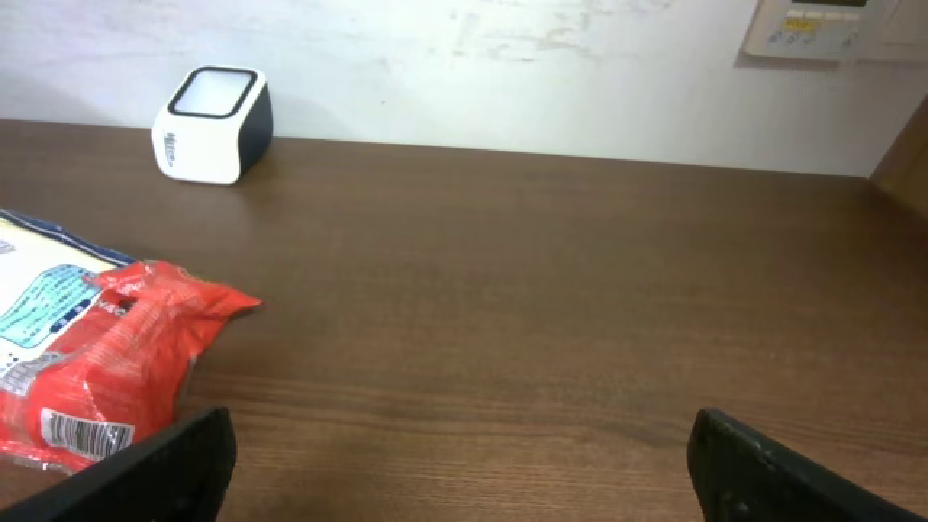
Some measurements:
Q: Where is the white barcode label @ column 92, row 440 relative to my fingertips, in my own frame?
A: Left 0.178m, down 0.101m, forward 0.095m
